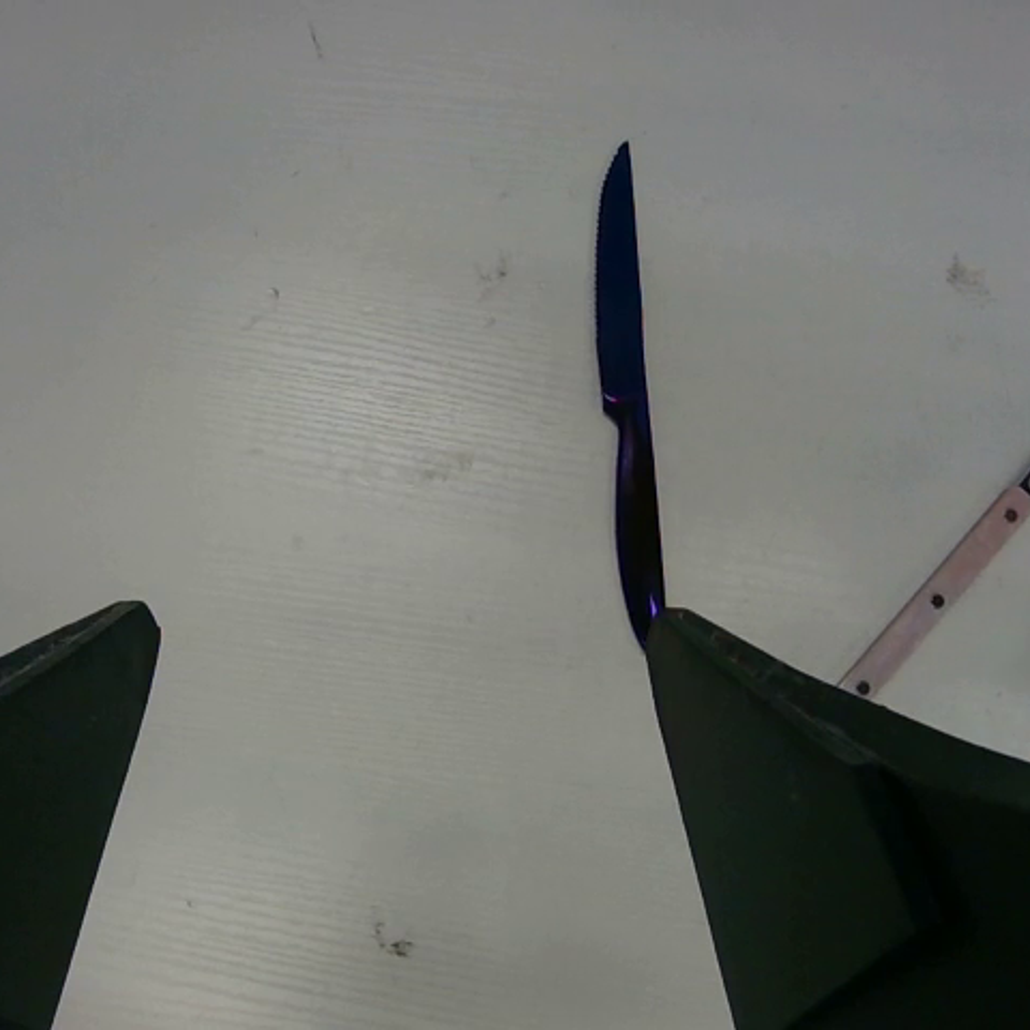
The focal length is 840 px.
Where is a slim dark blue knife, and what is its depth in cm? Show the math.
Location: (619, 258)
Edge pixels: (607, 171), (644, 644)
Apparent size = √((644 − 607)² + (644 − 171)²) = 474 px
Real size ≈ 19.8 cm
Distance from the camera = focal length × real size ÷ apparent size = 840 × 19.8 ÷ 474 = 35.1 cm
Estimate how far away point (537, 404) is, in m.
0.34
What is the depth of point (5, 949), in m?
0.10
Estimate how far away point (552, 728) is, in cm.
33.1
